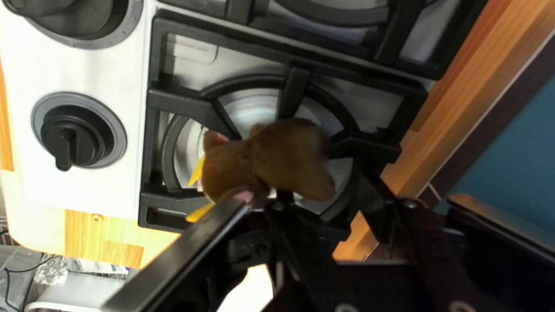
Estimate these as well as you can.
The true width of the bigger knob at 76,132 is 3.3 cm.
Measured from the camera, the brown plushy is 13.8 cm away.
